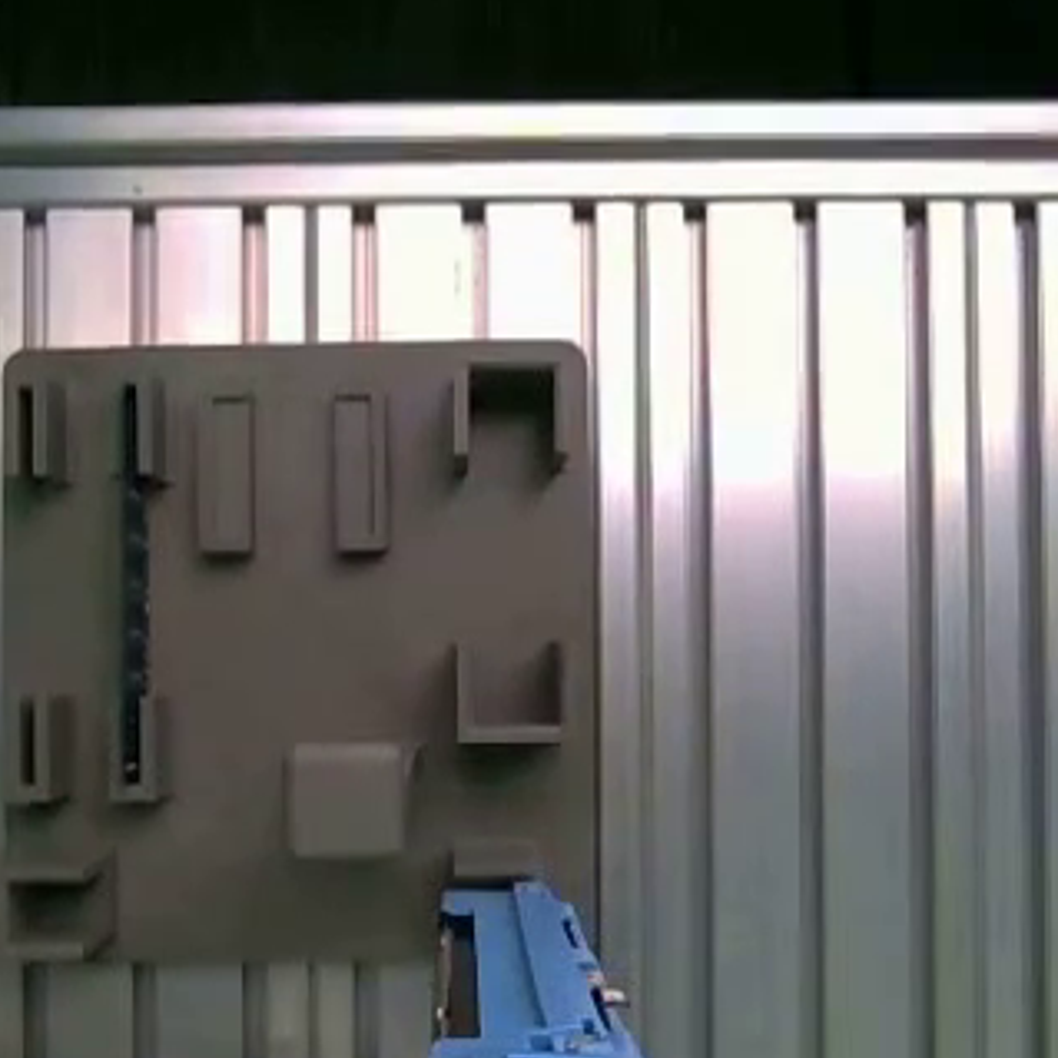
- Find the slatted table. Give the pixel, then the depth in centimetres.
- (1049, 671), 46.7 cm
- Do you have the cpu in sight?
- no
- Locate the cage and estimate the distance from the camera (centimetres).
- not in frame
